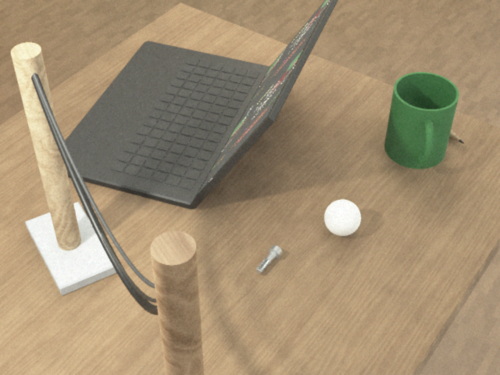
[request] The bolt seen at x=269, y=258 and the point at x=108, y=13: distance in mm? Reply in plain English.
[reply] About 1779 millimeters apart.
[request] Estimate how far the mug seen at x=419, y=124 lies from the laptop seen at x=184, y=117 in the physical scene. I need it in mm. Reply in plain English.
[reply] ~316 millimeters
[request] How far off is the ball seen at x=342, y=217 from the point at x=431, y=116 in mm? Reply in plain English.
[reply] 176 millimeters or so.
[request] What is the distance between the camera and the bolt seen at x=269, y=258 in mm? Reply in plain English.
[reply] About 895 millimeters.
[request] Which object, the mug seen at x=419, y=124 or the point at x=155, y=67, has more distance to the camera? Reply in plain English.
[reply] The point at x=155, y=67 is further.
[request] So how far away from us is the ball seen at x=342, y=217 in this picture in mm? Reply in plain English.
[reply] 906 millimeters from the camera.
